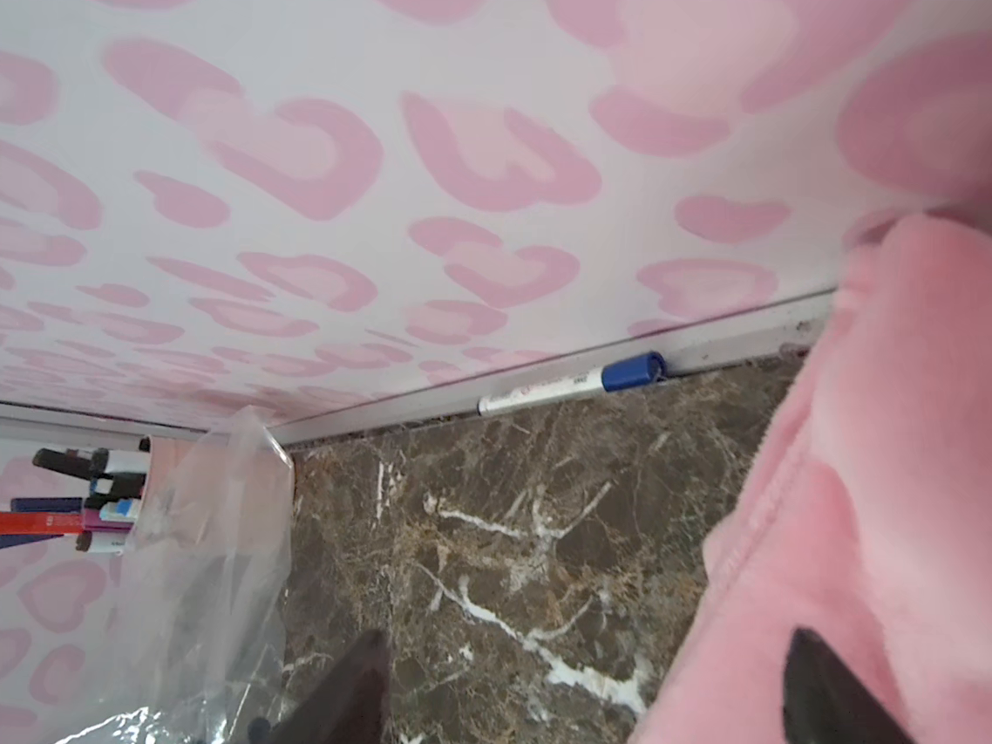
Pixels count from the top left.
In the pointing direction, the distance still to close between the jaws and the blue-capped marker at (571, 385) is 8 in.
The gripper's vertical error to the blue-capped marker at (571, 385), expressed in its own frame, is 3 in down.
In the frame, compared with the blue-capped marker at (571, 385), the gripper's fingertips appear lower.
